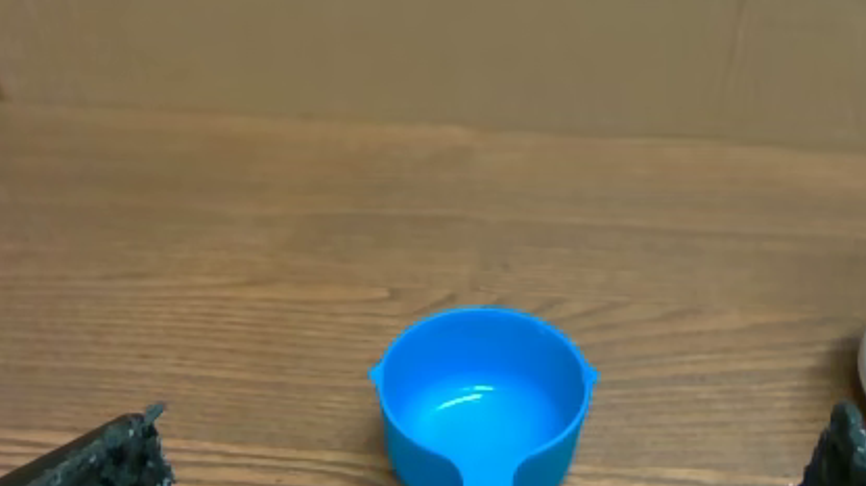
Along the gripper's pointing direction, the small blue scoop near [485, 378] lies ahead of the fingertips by 18.3 centimeters.
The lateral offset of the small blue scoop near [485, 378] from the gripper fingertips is 0.6 centimeters to the left.
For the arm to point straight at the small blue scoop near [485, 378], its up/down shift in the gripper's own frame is 13.9 centimeters down.
